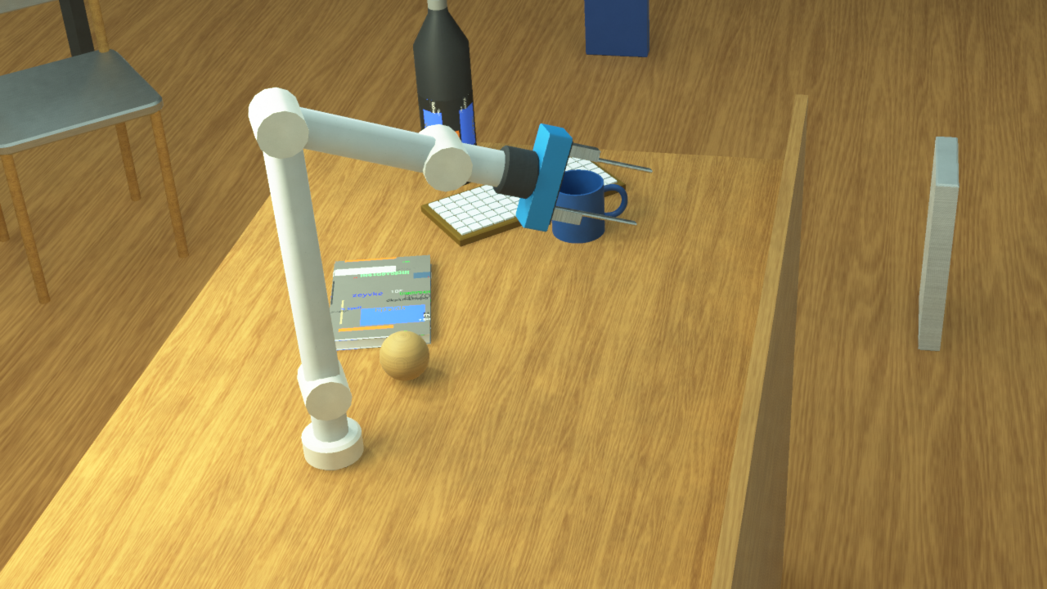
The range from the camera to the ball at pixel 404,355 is 2.03 meters.
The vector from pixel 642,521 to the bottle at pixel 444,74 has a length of 0.89 meters.
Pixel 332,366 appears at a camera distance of 1.86 meters.
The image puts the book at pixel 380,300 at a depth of 2.21 meters.
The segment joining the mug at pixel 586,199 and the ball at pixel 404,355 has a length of 0.43 meters.
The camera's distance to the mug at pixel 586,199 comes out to 2.31 meters.
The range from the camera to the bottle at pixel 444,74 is 2.41 meters.
